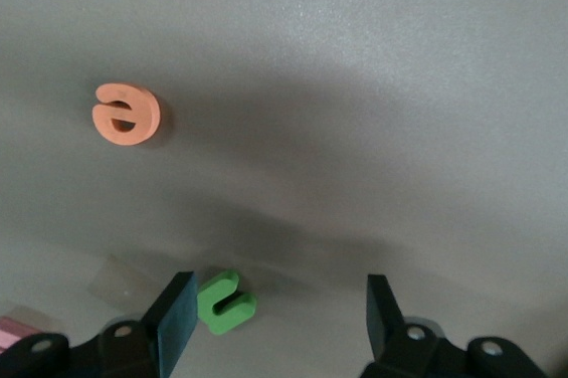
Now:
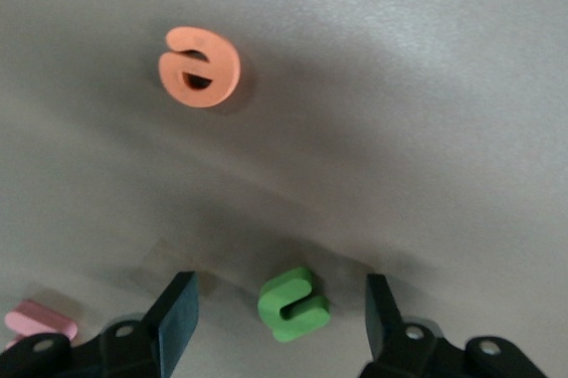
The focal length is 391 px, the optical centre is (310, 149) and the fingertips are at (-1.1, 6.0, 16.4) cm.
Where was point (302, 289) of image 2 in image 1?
[228, 288]
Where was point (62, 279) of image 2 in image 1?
[30, 297]
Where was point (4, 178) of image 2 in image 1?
out of view
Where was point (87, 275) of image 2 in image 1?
[50, 292]
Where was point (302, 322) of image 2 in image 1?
[232, 316]
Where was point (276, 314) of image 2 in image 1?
[210, 310]
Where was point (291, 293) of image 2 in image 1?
[220, 291]
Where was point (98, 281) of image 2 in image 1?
[60, 296]
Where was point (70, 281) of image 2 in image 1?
[37, 298]
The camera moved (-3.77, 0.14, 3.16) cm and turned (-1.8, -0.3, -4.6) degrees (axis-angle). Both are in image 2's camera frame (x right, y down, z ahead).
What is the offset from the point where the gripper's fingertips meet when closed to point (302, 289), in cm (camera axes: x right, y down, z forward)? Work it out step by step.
In image 1: (228, 288)
Lens distortion: small
Without the rotation = (228, 288) rotated by (1.8, 0.3, 4.6) degrees = (221, 267)
Parallax in x = 221 - 302 = -81 px
Pixels from centre = 221 - 310 = -89 px
Depth = (focal length * move right - pixels from centre * move ahead) / parallax = (391 * (-3.77) - (-89) * 3.16) / (-81) = (-1474.07 - (-281.24)) / (-81) = -1192.83 / (-81) = 14.7 cm
Right of the camera = (x - centre x) * depth / focal length = (302 - 310) * 14.7 / 391 = -0.3 cm
Down from the camera = (y - centre y) * depth / focal length = (289 - 149) * 14.7 / 391 = 5.3 cm
Offset = (right, down, depth) - fingertips = (-0.3, 5.3, 14.7) - (-1.1, 6.0, 16.4) = (0.8, -0.7, -1.7) cm
Would closing now pinch that exact spot? yes
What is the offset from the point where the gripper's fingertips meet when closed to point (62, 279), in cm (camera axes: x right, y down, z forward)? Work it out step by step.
In image 1: (30, 297)
Lens distortion: small
Without the rotation = (30, 297) rotated by (1.8, 0.3, 4.6) degrees = (26, 260)
Parallax in x = 26 - 62 = -36 px
Pixels from centre = 26 - 310 = -284 px
Depth = (focal length * move right - pixels from centre * move ahead) / parallax = (391 * (-3.77) - (-284) * 3.16) / (-36) = (-1474.07 - (-897.44)) / (-36) = -576.63 / (-36) = 16.0 cm
Right of the camera: about -10.3 cm
Down from the camera: about 5.4 cm
Offset = (right, down, depth) - fingertips = (-10.3, 5.4, 16.0) - (-1.1, 6.0, 16.4) = (-9.2, -0.6, -0.4) cm
Would closing now pinch that exact spot? no
